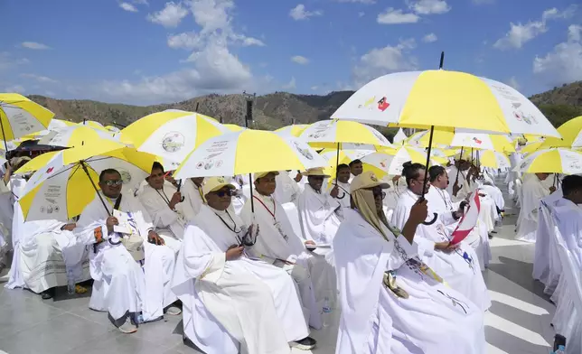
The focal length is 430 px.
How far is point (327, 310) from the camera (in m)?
5.002
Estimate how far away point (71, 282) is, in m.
5.574
